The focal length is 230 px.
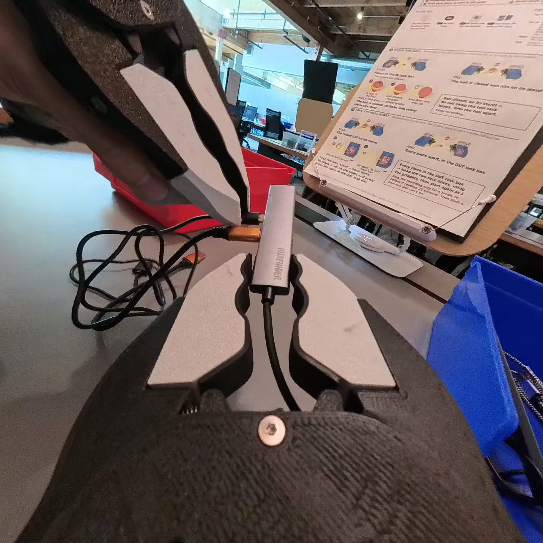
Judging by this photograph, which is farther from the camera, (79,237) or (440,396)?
(79,237)

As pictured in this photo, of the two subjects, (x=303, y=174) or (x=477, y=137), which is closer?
(x=477, y=137)

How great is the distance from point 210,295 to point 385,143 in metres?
0.442

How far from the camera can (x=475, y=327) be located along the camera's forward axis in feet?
0.564

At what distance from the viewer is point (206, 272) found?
0.282 m

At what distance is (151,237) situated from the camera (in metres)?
0.313

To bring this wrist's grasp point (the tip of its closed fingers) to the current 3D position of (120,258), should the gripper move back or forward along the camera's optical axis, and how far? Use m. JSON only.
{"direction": "forward", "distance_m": 0.117}

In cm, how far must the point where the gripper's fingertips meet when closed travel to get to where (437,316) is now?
31.6

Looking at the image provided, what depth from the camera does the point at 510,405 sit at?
0.096 m

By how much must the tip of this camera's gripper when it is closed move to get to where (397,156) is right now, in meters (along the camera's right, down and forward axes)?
(0.212, -0.185, 0.238)

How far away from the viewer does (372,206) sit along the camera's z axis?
376mm

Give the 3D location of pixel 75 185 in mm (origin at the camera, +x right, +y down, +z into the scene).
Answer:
(-324, -142, 377)

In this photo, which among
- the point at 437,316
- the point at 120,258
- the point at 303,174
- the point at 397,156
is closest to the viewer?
the point at 120,258

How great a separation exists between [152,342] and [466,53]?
594mm

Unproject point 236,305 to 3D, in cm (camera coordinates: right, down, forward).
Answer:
(-1.4, 1.3, 9.0)

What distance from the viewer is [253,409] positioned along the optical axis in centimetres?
16.6

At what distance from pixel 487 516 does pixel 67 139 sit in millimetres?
250

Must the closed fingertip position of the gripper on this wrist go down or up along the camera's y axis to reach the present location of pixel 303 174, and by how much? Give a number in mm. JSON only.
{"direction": "up", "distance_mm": 188}

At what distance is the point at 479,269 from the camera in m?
0.249

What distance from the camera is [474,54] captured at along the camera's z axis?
0.363 metres

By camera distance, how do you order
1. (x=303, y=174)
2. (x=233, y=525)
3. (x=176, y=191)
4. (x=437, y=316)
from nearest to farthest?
(x=233, y=525) → (x=176, y=191) → (x=437, y=316) → (x=303, y=174)

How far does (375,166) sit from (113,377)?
454 millimetres

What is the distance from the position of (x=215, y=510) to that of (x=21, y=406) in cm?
17.0

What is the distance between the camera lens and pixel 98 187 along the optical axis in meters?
0.394

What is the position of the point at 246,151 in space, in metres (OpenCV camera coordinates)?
(-0.059, -0.281, 0.533)

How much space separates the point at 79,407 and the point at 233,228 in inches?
5.75

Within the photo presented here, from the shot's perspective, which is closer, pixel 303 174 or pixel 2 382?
pixel 2 382
